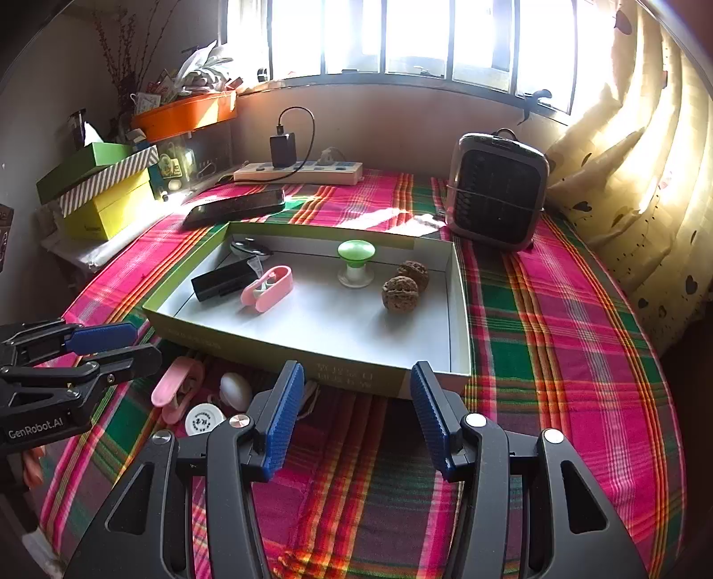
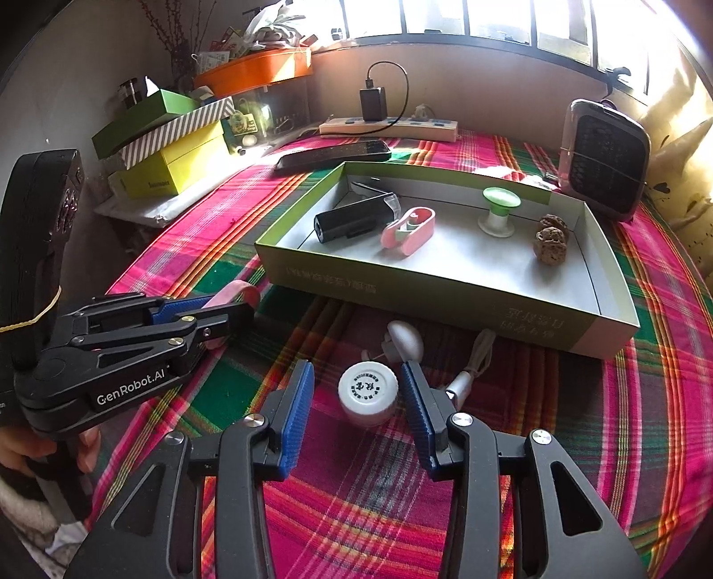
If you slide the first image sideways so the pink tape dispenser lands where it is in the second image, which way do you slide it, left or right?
right

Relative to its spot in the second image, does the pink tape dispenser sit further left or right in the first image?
left

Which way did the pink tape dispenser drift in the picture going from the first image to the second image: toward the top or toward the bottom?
toward the top

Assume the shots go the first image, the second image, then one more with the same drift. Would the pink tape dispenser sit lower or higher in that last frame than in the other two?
higher

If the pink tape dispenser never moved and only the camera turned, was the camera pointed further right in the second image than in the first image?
no

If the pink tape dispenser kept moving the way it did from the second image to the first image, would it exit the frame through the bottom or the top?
the bottom

